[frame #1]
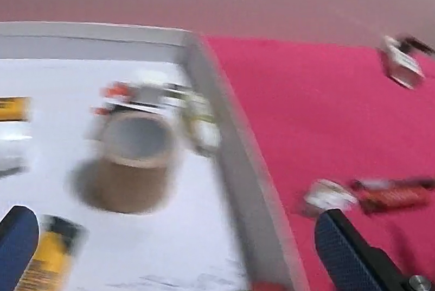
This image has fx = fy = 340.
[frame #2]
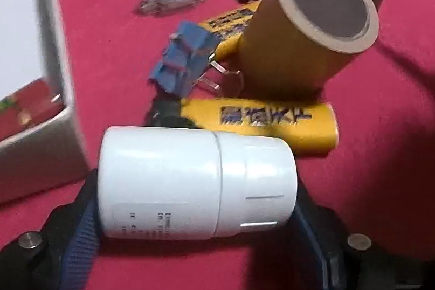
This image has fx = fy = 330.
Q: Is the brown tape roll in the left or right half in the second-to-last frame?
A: left
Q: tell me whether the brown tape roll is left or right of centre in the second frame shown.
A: right
